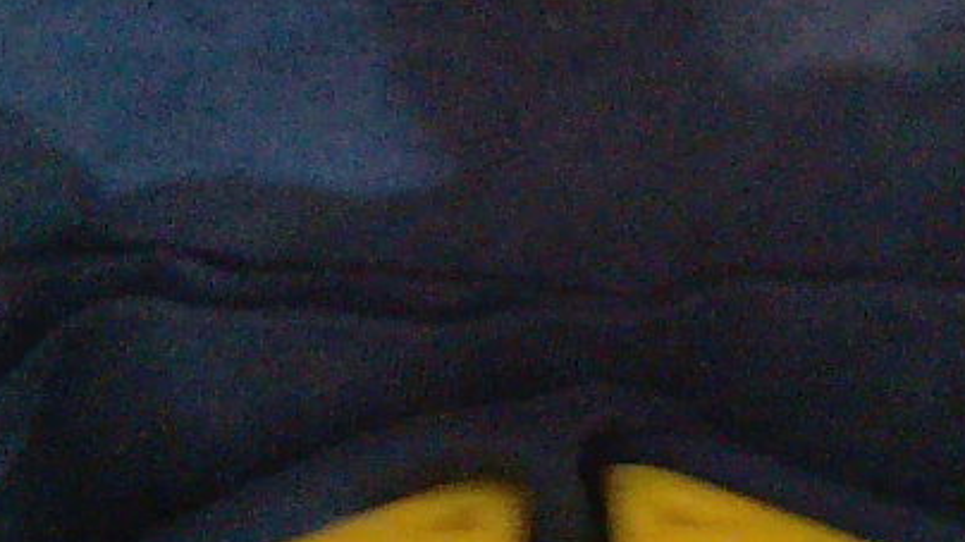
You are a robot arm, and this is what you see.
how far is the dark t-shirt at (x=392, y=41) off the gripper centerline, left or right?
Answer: left by 0.019m
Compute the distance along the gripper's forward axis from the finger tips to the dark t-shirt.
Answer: 0.024m
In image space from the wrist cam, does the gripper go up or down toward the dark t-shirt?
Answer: up
